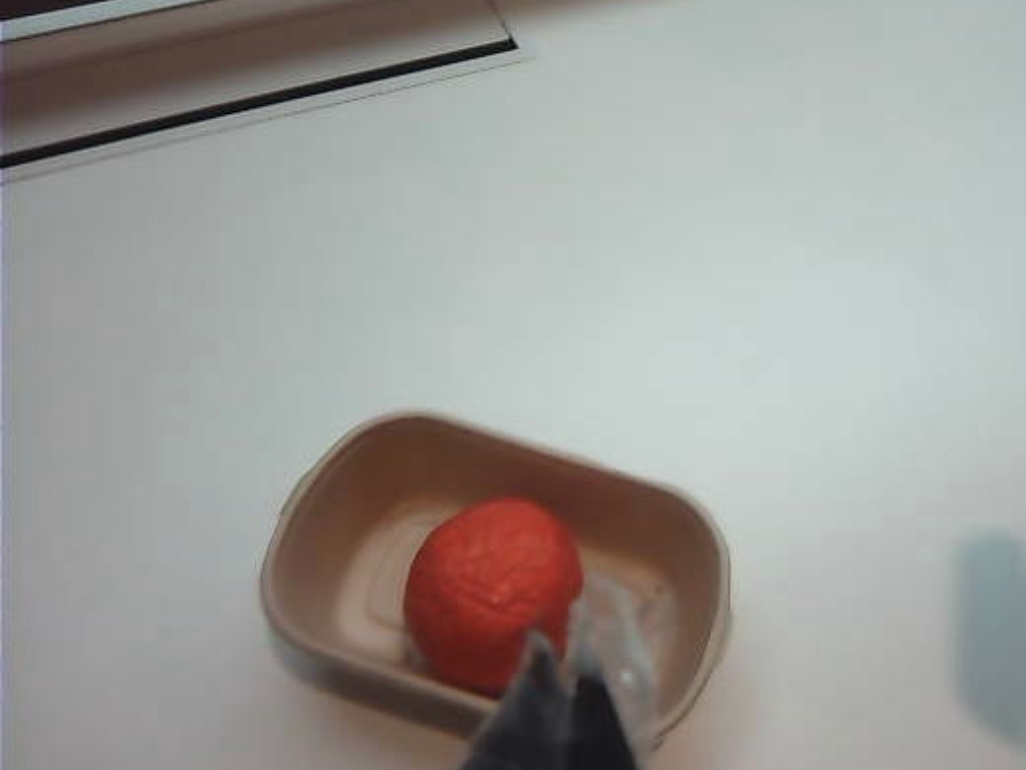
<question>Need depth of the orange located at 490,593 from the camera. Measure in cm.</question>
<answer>Approximately 33.9 cm.</answer>
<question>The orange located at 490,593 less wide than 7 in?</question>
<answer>yes</answer>
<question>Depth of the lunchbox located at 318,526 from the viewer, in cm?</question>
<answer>The lunchbox located at 318,526 sits about 39.5 cm away.</answer>
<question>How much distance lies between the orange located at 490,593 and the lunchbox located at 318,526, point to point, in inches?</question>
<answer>I'd say 4.0 in.</answer>
